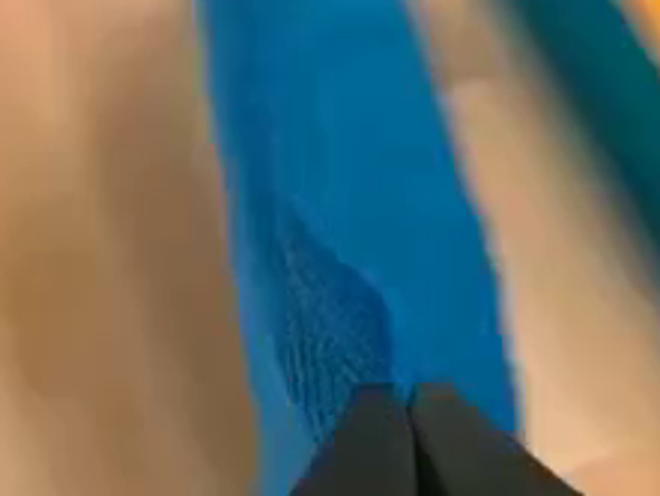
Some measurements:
The spot at pixel (652, 106) has a depth from the camera of 34.1cm.
The spot at pixel (117, 464) has a depth from the camera of 27.1cm.
The spot at pixel (156, 300) has a depth from the camera of 29.7cm.
